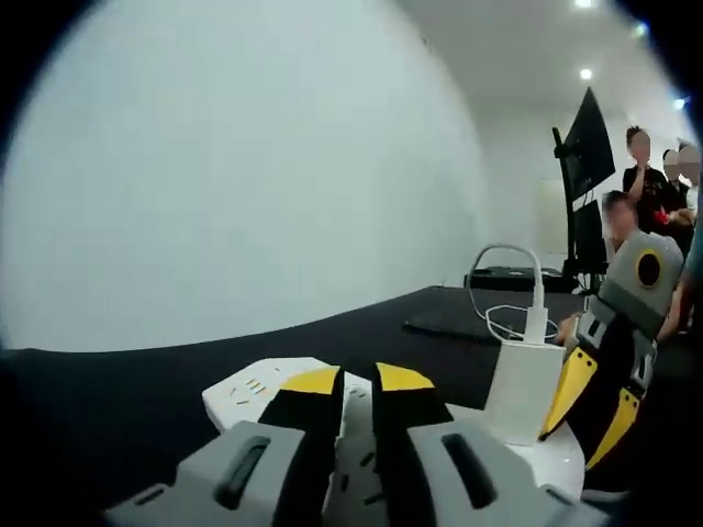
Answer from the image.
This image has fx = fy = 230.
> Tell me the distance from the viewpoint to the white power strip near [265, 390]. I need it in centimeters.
It's roughly 11.8 cm from the lens.
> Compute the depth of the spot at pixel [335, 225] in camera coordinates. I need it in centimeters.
It's roughly 43.3 cm from the lens.
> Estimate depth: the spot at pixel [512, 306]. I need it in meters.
Around 0.432 m.
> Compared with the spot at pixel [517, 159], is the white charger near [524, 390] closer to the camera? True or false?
true
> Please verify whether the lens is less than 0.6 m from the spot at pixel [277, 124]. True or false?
true
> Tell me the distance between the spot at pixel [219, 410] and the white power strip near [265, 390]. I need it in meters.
Roughly 0.033 m in a straight line.
